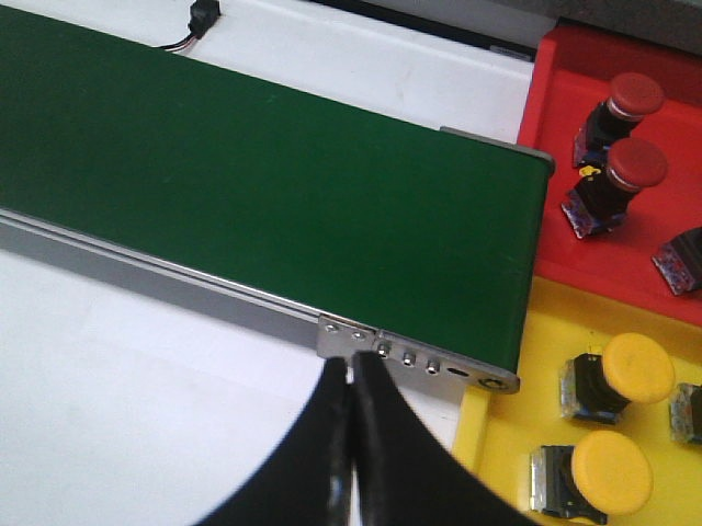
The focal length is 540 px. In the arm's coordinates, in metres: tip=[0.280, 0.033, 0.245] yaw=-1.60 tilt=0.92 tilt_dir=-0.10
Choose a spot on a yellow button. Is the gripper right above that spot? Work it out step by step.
Yellow button: at (612, 477)
Where the gripper would land: (326, 518)
Gap right in the picture ~ 0.133 m
Gap up in the picture ~ 0.008 m
Picture right, in the arm's axes = (cos(yaw), sin(yaw)) = (cos(-1.60), sin(-1.60)) = (-0.029, -1.000)
Picture up, in the arm's axes = (-sin(yaw), cos(yaw)) = (1.000, -0.029)
Move = gap right * picture right + gap up * picture up = 0.133 * (-0.029, -1.000) + 0.008 * (1.000, -0.029) = (0.004, -0.133) m
Goal = tip + move = (0.280, 0.033) + (0.004, -0.133) = (0.284, -0.100) m
Length of the move = sqrt(0.004**2 + (-0.133)**2) = 0.133 m
Lined up (within 0.02 m)? 0.133 >= 0.02, so no
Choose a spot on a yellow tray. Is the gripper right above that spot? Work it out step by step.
Yellow tray: at (572, 322)
Where the gripper would land: (326, 518)
Gap right in the picture ~ 0.168 m
Gap up in the picture ~ 0.118 m
Picture right, in the arm's axes = (cos(yaw), sin(yaw)) = (cos(-1.60), sin(-1.60)) = (-0.029, -1.000)
Picture up, in the arm's axes = (-sin(yaw), cos(yaw)) = (1.000, -0.029)
Move = gap right * picture right + gap up * picture up = 0.168 * (-0.029, -1.000) + 0.118 * (1.000, -0.029) = (0.113, -0.171) m
Goal = tip + move = (0.280, 0.033) + (0.113, -0.171) = (0.393, -0.138) m
Length of the move = sqrt(0.113**2 + (-0.171)**2) = 0.205 m
Lined up (within 0.02 m)? 0.205 >= 0.02, so no
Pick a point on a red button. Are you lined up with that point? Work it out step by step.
Red button: at (637, 93)
Where the gripper would land: (326, 518)
Gap right in the picture ~ 0.211 m
Gap up in the picture ~ 0.254 m
Picture right, in the arm's axes = (cos(yaw), sin(yaw)) = (cos(-1.60), sin(-1.60)) = (-0.029, -1.000)
Picture up, in the arm's axes = (-sin(yaw), cos(yaw)) = (1.000, -0.029)
Move = gap right * picture right + gap up * picture up = 0.211 * (-0.029, -1.000) + 0.254 * (1.000, -0.029) = (0.248, -0.218) m
Goal = tip + move = (0.280, 0.033) + (0.248, -0.218) = (0.528, -0.185) m
Length of the move = sqrt(0.248**2 + (-0.218)**2) = 0.330 m
Lined up (within 0.02 m)? 0.330 >= 0.02, so no
